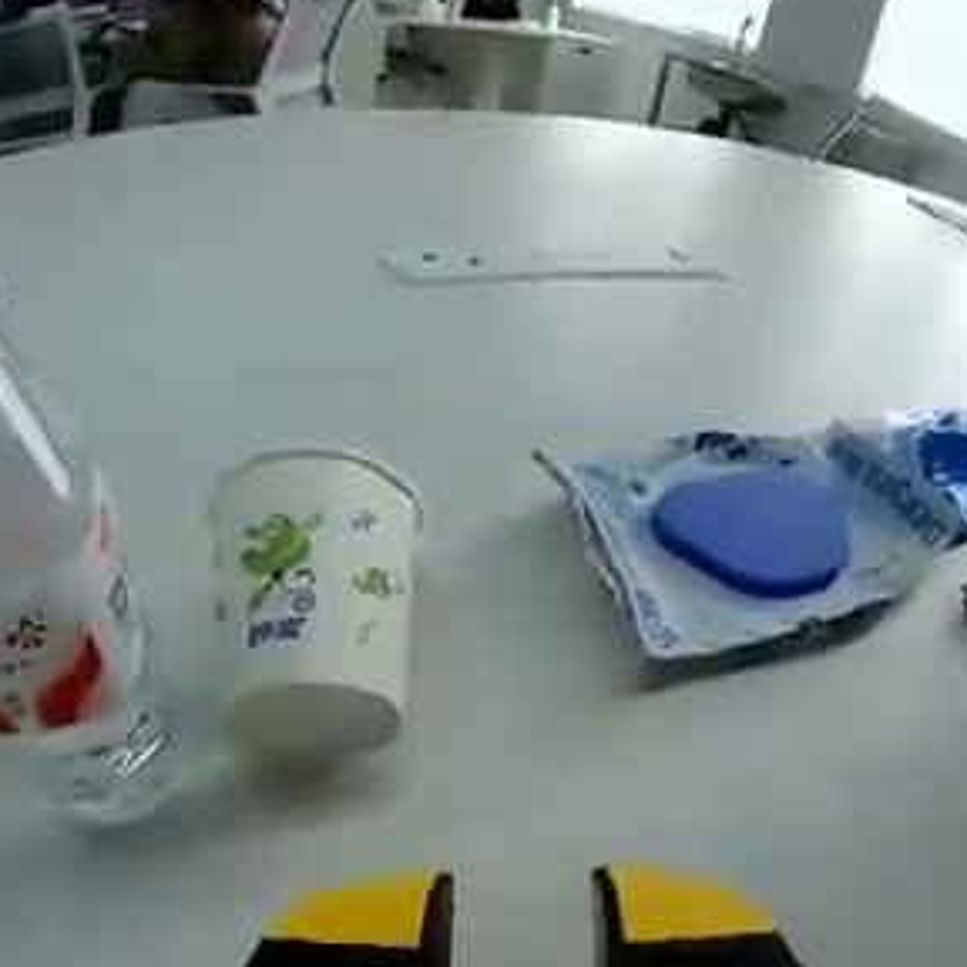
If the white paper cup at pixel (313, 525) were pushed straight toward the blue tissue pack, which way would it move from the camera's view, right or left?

right

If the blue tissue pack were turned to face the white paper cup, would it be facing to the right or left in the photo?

left

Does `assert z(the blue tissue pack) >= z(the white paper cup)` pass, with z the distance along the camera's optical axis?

yes

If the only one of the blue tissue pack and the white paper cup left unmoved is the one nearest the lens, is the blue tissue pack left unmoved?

no

